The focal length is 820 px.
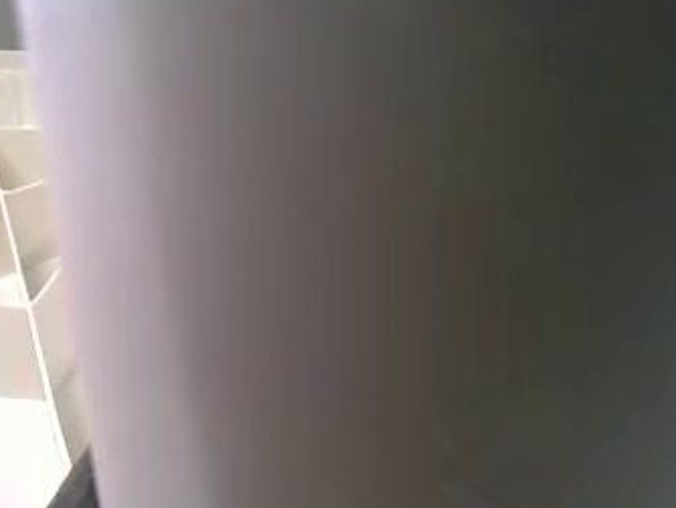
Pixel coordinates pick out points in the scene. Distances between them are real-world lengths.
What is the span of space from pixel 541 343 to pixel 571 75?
1.5cm

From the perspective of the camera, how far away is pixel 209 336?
0.165 ft

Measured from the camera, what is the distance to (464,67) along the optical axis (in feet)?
0.143

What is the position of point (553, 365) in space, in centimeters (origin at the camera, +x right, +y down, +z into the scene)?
(1.3, 0.7, 4.9)

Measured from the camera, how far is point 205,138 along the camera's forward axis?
47mm

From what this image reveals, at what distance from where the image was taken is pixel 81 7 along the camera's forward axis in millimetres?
48

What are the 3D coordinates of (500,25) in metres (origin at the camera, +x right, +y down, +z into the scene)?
(0.008, -0.012, 0.043)

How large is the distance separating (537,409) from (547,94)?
19 mm

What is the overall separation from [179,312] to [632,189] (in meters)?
0.028

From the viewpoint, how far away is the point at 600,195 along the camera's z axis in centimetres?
4.6

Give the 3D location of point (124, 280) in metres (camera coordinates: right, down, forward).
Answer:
(-0.014, 0.002, 0.052)

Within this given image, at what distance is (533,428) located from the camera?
50 millimetres

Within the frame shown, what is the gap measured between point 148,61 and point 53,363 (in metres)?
0.203

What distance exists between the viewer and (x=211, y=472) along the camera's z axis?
0.175 ft

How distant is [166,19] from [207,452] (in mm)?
27

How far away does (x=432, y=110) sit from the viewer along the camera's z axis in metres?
0.044

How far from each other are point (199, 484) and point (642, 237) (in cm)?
3.2

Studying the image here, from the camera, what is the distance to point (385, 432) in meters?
0.050
